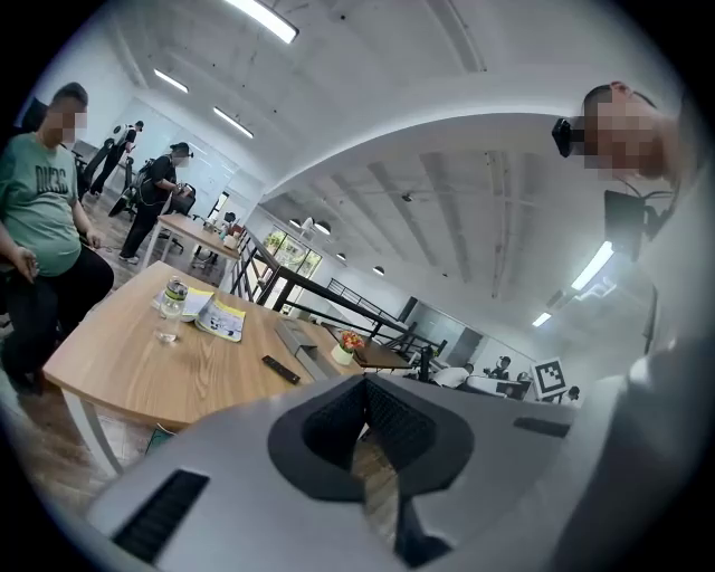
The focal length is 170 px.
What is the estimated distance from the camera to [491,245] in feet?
10.071

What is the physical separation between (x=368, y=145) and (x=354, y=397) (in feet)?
5.110

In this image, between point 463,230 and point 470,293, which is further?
point 470,293

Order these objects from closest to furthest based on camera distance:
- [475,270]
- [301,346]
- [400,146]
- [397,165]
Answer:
[301,346]
[400,146]
[397,165]
[475,270]

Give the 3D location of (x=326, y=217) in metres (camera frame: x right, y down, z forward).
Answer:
(-1.283, -2.777, 6.254)

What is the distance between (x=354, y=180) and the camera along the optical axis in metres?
3.809

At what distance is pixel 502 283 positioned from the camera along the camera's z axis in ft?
12.595

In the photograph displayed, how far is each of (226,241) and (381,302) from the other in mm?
5526

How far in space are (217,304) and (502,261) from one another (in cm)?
453.0

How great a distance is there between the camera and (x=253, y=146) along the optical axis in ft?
10.617

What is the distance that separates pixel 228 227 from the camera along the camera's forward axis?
74.32 inches

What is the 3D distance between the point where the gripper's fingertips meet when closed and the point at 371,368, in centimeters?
120.2

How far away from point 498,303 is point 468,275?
1.574 m

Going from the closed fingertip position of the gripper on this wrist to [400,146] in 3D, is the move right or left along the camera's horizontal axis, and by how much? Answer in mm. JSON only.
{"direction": "right", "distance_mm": 276}

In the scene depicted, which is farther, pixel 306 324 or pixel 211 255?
pixel 211 255

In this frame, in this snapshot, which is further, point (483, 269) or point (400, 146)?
point (483, 269)

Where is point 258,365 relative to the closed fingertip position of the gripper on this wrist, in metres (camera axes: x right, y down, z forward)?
(-0.356, 0.215, 0.392)

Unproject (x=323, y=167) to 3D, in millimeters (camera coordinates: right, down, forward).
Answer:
(-423, -1418, 1705)

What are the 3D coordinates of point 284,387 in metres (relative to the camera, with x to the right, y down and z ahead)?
(-0.249, 0.328, 0.486)

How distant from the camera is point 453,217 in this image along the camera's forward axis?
3.150 metres

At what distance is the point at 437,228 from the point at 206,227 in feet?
14.907

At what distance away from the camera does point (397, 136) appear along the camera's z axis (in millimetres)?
891

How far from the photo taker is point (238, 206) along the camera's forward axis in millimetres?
4044

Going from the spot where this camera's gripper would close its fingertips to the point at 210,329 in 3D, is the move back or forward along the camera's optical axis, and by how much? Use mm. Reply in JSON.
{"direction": "forward", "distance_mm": 364}

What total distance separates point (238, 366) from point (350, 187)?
15.592 feet

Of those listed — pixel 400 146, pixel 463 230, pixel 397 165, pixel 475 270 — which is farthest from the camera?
pixel 475 270

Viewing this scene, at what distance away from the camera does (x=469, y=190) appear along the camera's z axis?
229.7 cm
